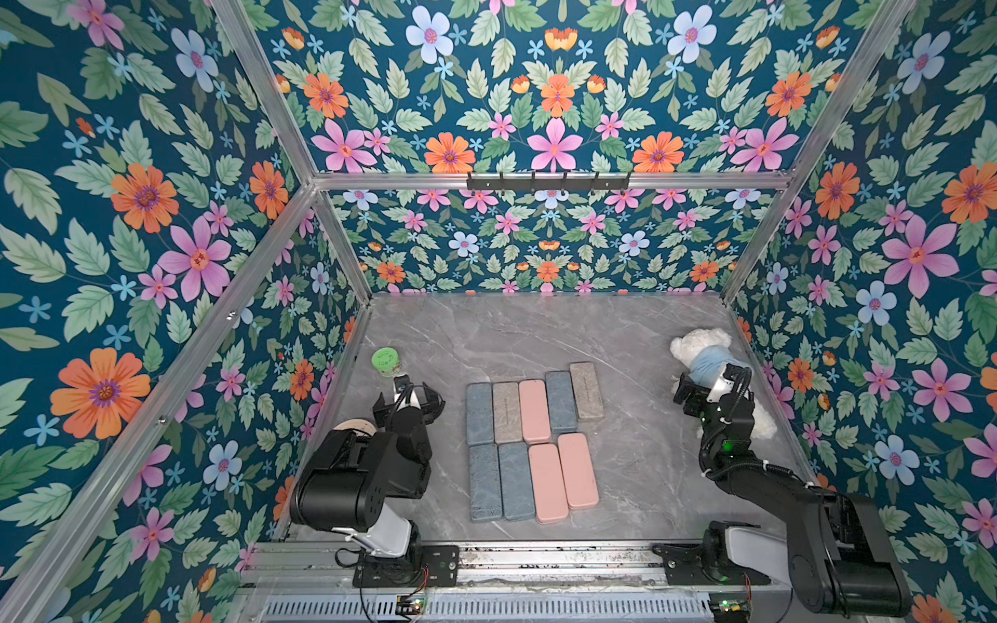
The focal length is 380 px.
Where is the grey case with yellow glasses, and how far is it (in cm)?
(514, 460), 85.8 cm
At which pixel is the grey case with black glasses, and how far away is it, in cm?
(506, 395), 96.0 cm
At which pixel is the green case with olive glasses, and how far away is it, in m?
(560, 400), 0.948 m
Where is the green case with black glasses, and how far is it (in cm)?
(587, 397), 95.9 cm
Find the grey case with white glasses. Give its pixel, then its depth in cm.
(486, 502), 80.2 cm
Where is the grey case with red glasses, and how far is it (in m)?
(479, 414), 0.929 m
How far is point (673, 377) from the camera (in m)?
1.027
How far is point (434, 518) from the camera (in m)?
0.813
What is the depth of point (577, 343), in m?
1.102
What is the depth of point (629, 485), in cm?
85.8
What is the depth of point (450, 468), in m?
0.885
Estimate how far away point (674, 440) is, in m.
0.919
